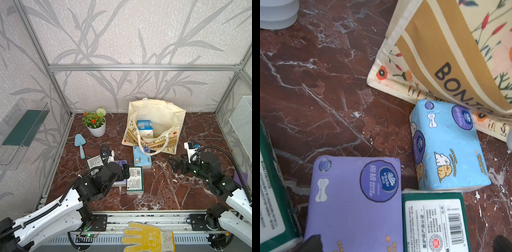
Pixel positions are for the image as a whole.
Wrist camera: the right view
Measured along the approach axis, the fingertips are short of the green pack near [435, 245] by 6.2 centimeters.
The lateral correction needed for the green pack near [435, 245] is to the right.
